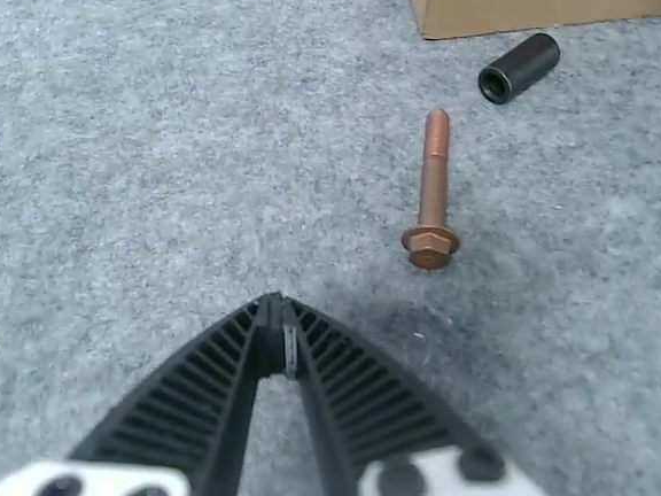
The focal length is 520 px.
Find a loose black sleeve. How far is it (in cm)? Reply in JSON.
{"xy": [519, 68], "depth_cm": 22.5}
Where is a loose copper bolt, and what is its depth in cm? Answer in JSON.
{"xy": [433, 192], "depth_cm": 20.1}
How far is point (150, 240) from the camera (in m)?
0.21
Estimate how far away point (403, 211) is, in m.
0.21
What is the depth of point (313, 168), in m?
0.22
